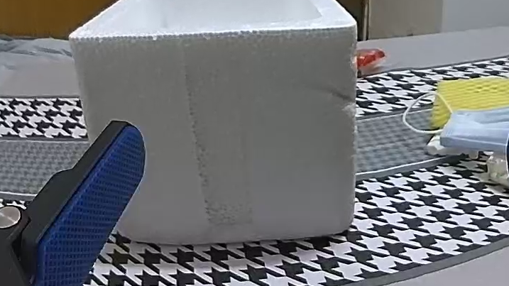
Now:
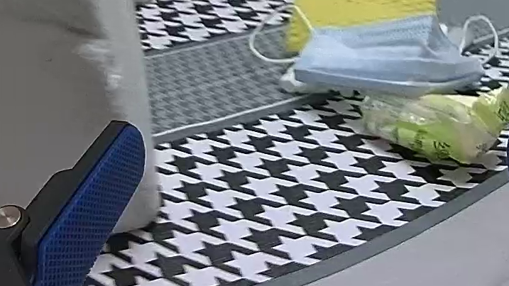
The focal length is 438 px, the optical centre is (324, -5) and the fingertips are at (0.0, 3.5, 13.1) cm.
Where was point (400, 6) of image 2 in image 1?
out of view
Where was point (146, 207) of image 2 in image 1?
[345, 221]
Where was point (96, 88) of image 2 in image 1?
[345, 133]
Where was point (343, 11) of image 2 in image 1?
[473, 99]
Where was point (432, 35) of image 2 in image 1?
out of view
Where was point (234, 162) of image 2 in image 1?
[399, 196]
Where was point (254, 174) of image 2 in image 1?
[413, 203]
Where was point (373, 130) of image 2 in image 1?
[494, 178]
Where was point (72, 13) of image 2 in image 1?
[343, 86]
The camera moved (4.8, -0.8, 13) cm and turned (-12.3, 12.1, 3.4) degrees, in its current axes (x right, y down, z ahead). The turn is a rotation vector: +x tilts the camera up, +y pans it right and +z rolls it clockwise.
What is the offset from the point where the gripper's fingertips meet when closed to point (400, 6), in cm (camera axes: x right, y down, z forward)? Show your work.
In image 1: out of view, so can't triangulate
Depth by eye ≈ 32.4 cm
Right of the camera = (x - centre x) · depth / focal length = (400 - 324) · 32.4 / 438 = 5.6 cm
Down from the camera = (y - centre y) · depth / focal length = (6 - (-5)) · 32.4 / 438 = 0.8 cm
From the fingertips = (right, down, depth) - fingertips = (5.6, 0.8, 32.4) - (0.0, 3.5, 13.1) = (5.6, -2.7, 19.3) cm
Would closing now pinch that exact spot? no
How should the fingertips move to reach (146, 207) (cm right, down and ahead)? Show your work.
In image 1: (345, 221)
Lens distortion: too large to triangulate
Depth by eye ≈ 18.7 cm
Right of the camera ≈ -8.9 cm
Down from the camera ≈ 10.6 cm
From the fingertips = (right, down, depth) - fingertips = (-8.9, 10.6, 18.7) - (0.0, 3.5, 13.1) = (-8.9, 7.1, 5.6) cm
Would closing now pinch that exact spot? no
